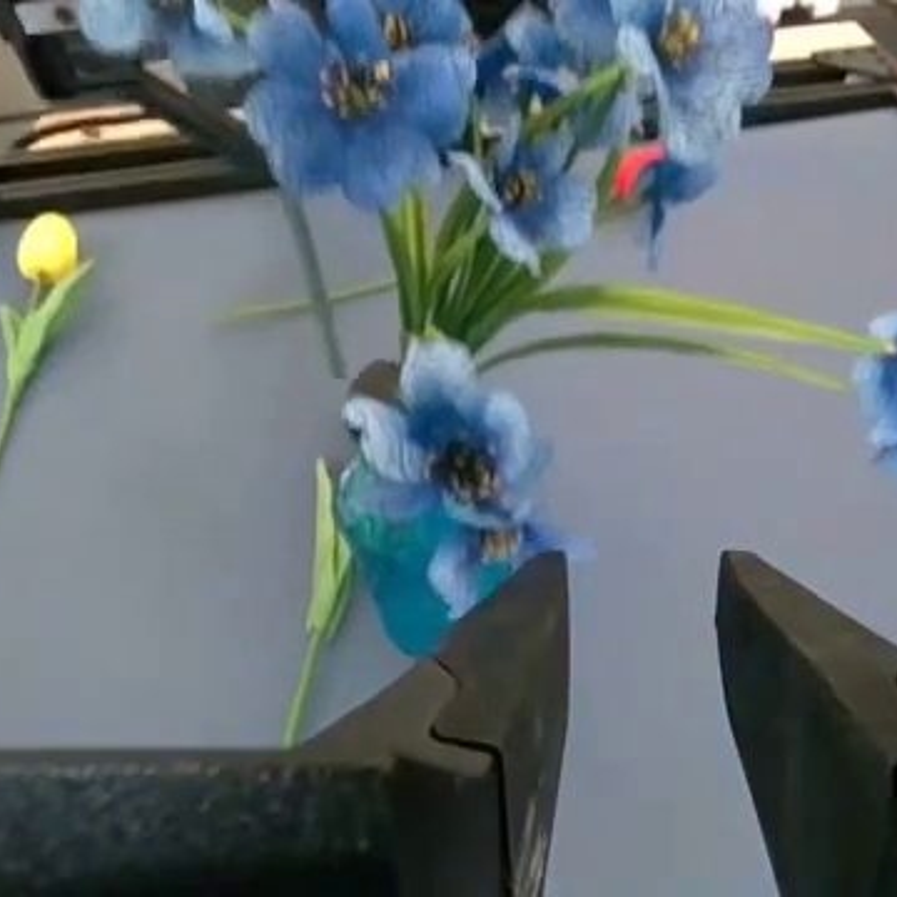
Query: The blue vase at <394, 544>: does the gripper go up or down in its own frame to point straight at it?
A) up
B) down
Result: B)
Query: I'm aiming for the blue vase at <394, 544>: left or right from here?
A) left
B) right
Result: A)
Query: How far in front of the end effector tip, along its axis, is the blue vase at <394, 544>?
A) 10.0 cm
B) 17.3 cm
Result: B)
